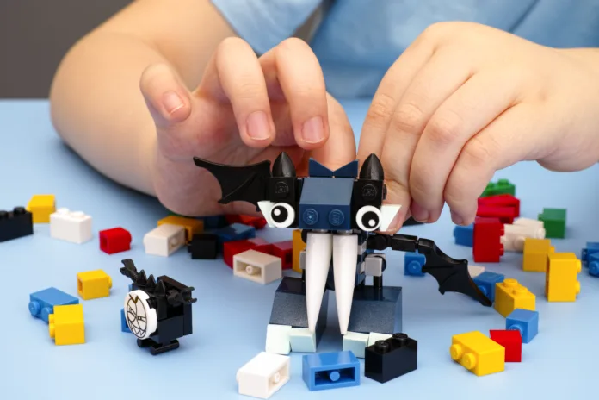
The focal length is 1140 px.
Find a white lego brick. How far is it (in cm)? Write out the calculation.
Location: (257, 266)
Edge pixels: (233, 262), (282, 271)
Size in pixels = √((282 − 233)² + (271 − 262)²) = 50 px
Physical size ≈ 1.7 cm
Distance from the camera = focal length × physical size ÷ size in pixels = 1140 × 1.7 ÷ 50 = 38.8 cm
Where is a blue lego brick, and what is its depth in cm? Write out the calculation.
Location: (330, 371)
Edge pixels: (302, 371), (359, 369)
Size in pixels = √((359 − 302)² + (371 − 369)²) = 57 px
Physical size ≈ 1.5 cm
Distance from the camera = focal length × physical size ÷ size in pixels = 1140 × 1.5 ÷ 57 = 30.0 cm
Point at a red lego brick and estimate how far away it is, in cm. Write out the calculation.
Location: (239, 248)
Edge pixels: (223, 255), (262, 239)
Size in pixels = √((262 − 223)² + (255 − 239)²) = 42 px
Physical size ≈ 1.5 cm
Distance from the camera = focal length × physical size ÷ size in pixels = 1140 × 1.5 ÷ 42 = 40.7 cm
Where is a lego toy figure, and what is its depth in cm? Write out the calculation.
Location: (338, 240)
Edge pixels: (194, 158), (488, 305)
Size in pixels = √((488 − 194)² + (305 − 158)²) = 329 px
Physical size ≈ 9.6 cm
Distance from the camera = focal length × physical size ÷ size in pixels = 1140 × 9.6 ÷ 329 = 33.3 cm
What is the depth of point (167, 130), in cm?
37.5
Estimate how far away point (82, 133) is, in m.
0.521
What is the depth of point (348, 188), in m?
0.327
